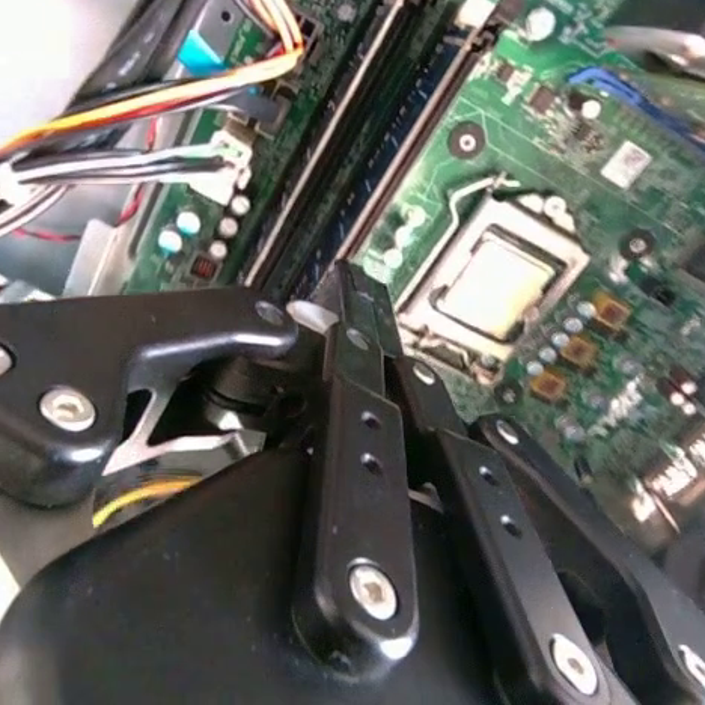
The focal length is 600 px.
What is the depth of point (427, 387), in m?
0.125
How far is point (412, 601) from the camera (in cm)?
6.7
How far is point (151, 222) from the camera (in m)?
0.210
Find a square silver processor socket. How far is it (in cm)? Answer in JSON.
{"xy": [499, 268], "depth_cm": 21.2}
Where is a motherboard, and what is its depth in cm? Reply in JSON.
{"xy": [567, 204], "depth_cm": 20.7}
